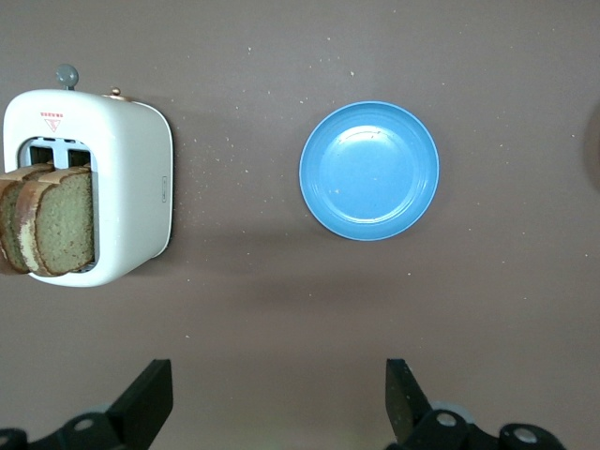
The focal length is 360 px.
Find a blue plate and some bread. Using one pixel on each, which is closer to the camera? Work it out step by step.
Blue plate: at (369, 163), depth ≈ 53.3 cm
Bread: at (54, 211), depth ≈ 35.2 cm
Comparison: 35.2 < 53.3
Closer: bread
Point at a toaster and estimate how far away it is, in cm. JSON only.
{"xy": [69, 127], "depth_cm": 38.1}
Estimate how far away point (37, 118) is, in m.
0.379
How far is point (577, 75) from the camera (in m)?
0.504
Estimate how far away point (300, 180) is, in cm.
52.4
